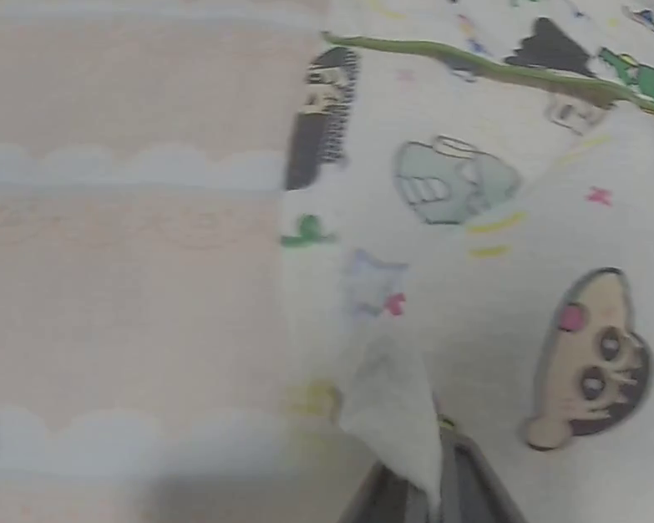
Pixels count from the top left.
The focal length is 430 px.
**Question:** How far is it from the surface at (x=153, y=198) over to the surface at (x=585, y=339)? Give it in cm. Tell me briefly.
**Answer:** Just about 12.7 cm.

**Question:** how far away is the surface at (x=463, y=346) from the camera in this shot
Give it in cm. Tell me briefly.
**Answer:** 10.5 cm from the camera.

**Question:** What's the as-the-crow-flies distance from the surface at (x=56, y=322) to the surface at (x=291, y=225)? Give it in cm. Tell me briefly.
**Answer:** About 6.6 cm, straight-line.

